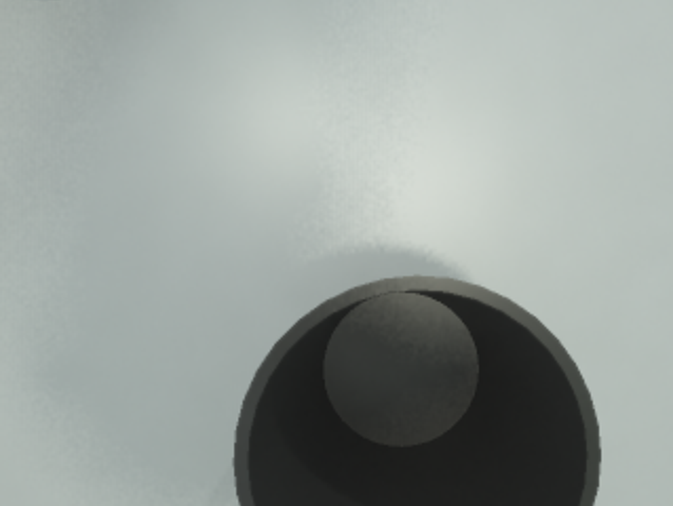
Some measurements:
The cup @ (416,452) appears at a camera distance of 250 millimeters.
The surface at (524,264) sits 252 millimeters from the camera.
The z-distance from the camera to the surface at (334,448) is 235 millimeters.
The camera is separated from the surface at (85,460) by 263 millimeters.
Seen from the camera, the surface at (328,45) lies at a depth of 248 millimeters.
